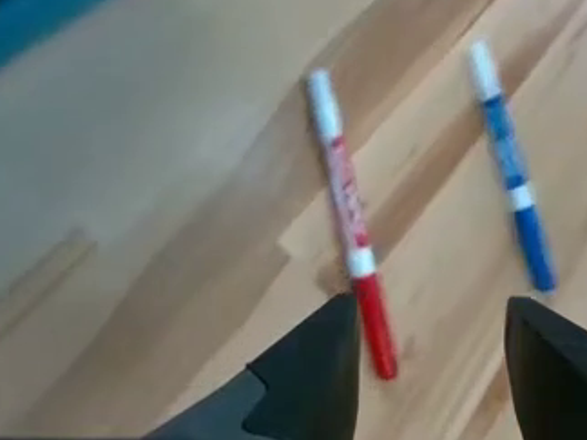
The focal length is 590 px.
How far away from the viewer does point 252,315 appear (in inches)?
9.39

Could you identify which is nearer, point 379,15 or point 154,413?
point 154,413

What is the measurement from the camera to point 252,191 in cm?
24.4

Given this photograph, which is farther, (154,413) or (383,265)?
(383,265)

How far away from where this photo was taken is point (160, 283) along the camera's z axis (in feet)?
0.739

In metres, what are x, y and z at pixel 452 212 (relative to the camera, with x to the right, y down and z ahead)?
(0.079, -0.004, 0.286)

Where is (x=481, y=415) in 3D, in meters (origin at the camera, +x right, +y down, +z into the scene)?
(0.093, 0.098, 0.280)

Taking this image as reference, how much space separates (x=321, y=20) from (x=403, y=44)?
0.147 ft

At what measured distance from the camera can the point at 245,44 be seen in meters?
0.249

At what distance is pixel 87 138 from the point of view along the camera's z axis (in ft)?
0.724

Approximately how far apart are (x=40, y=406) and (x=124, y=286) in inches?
1.80

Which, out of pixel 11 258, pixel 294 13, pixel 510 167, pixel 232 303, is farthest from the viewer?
pixel 510 167

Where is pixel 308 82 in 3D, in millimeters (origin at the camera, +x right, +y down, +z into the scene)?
(8, -60, 259)

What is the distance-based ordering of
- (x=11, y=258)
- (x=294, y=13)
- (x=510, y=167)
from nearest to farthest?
(x=11, y=258) < (x=294, y=13) < (x=510, y=167)

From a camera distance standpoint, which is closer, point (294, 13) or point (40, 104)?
point (40, 104)

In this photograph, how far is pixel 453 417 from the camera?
0.274 metres

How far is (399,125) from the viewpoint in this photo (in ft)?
0.911

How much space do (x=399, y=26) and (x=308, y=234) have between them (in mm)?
115

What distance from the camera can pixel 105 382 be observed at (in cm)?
21.4

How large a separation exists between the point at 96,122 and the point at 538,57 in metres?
0.243

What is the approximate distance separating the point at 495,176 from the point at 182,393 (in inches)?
7.39

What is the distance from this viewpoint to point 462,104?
0.971ft

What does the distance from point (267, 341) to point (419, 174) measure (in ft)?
0.355
